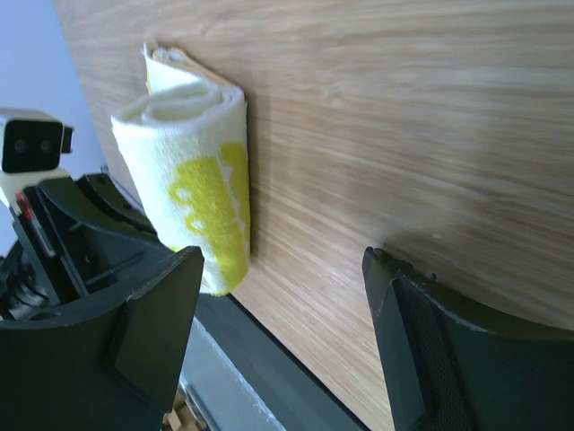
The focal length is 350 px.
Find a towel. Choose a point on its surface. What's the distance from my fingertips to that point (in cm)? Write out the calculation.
Where the fingertips would meet: pixel (281, 257), depth ~ 14.9 cm
Towel: pixel (182, 135), depth ~ 16.6 cm
Ahead = object depth - fingertip depth = 16.6 - 14.9 = 1.7 cm
Right of the fingertips ~ -4.7 cm
Down from the fingertips ~ -5.6 cm
Straight-line distance = sqrt(ahead**2 + right**2 + down**2) = sqrt(1.7**2 + (-4.7)**2 + (-5.6)**2) = 7.5 cm
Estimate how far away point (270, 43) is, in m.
0.157
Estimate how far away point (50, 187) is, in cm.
24.0
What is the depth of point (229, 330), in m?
0.366
